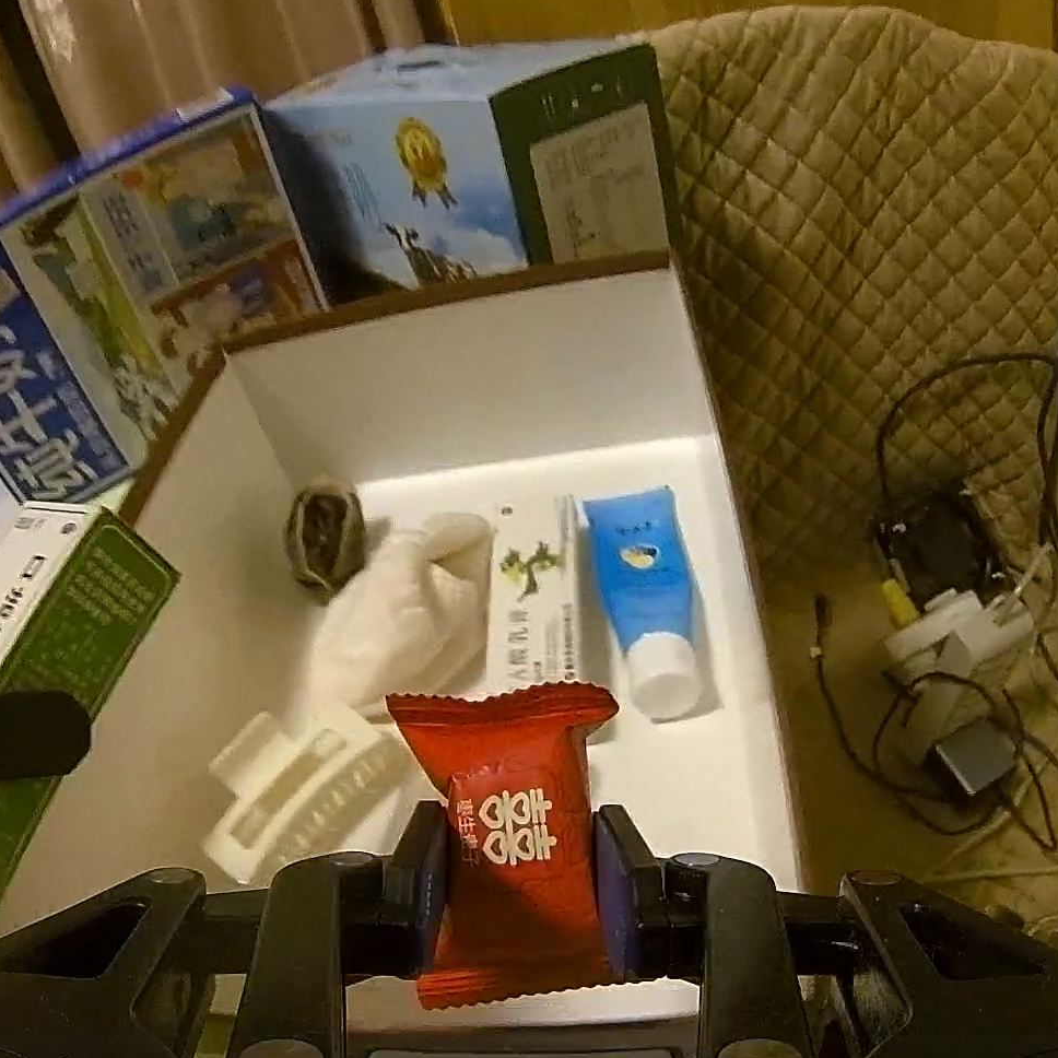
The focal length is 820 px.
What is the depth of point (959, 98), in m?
0.461
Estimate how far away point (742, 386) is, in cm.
62.8
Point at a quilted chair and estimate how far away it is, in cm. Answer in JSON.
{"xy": [861, 234], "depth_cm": 54.7}
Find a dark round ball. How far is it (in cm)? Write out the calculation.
Pixel: (326, 535)
Endpoints: (317, 487), (335, 594)
Size in pixels = √((335 − 317)² + (594 − 487)²) = 109 px
Physical size ≈ 5.6 cm
Depth = focal length × physical size / size in pixels = 820 × 5.6 / 109 = 42.1 cm
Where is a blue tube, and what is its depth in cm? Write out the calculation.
Pixel: (643, 584)
Endpoints: (605, 616), (697, 594)
Size in pixels = √((697 − 605)² + (616 − 594)²) = 95 px
Physical size ≈ 4.3 cm
Depth = focal length × physical size / size in pixels = 820 × 4.3 / 95 = 37.1 cm
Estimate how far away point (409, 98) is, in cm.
38.1
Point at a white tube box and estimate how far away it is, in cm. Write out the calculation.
Pixel: (539, 595)
Endpoints: (490, 595), (581, 590)
Size in pixels = √((581 − 490)² + (595 − 590)²) = 91 px
Physical size ≈ 4.1 cm
Depth = focal length × physical size / size in pixels = 820 × 4.1 / 91 = 36.9 cm
